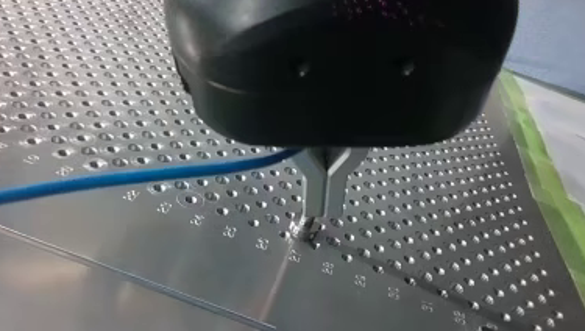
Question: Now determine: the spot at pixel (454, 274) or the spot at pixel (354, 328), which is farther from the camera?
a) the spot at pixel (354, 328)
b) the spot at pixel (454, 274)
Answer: b) the spot at pixel (454, 274)

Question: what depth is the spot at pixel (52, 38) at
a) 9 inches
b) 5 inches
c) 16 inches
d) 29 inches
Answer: c) 16 inches

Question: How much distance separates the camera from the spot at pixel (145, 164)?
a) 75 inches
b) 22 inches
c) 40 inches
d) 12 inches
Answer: d) 12 inches

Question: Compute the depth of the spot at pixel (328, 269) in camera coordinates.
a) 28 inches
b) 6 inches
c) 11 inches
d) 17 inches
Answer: c) 11 inches

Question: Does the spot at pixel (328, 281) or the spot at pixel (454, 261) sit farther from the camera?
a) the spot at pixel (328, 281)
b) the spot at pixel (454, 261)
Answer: b) the spot at pixel (454, 261)

